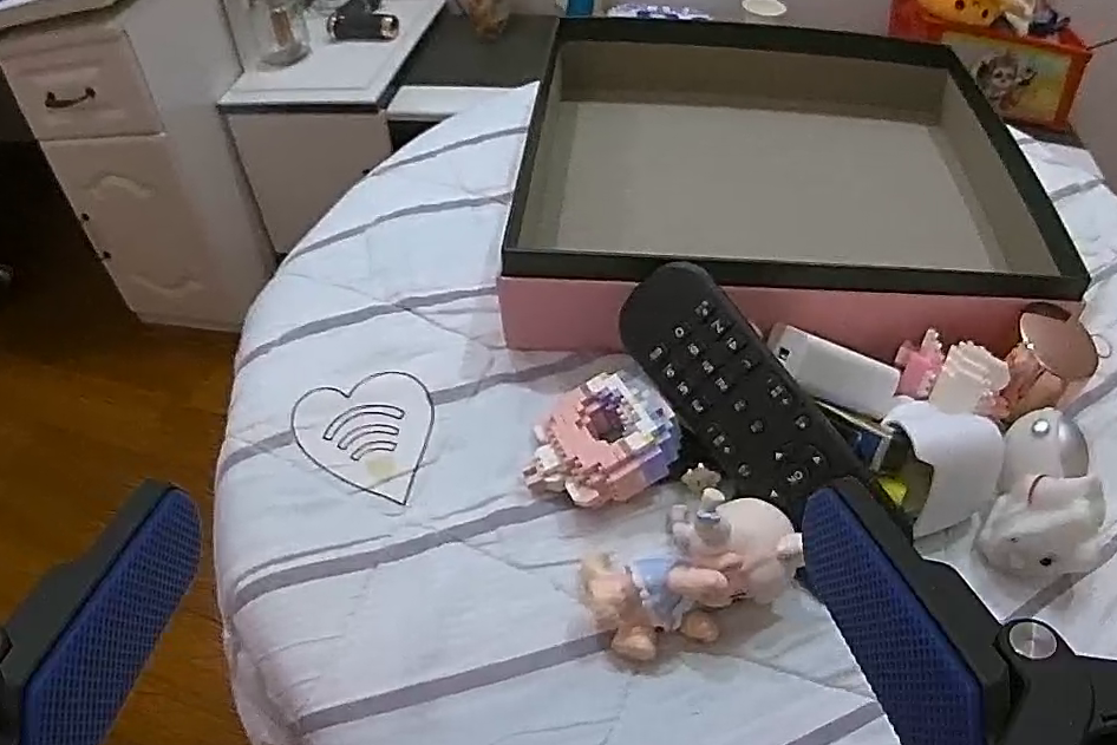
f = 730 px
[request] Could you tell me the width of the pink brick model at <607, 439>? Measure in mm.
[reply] 61mm
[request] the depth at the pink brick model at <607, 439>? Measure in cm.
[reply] 28.0cm
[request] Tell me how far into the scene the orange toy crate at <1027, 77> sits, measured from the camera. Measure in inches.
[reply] 35.7in
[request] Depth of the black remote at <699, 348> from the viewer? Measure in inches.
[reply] 10.7in
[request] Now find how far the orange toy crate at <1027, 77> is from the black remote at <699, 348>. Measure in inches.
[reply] 41.9in
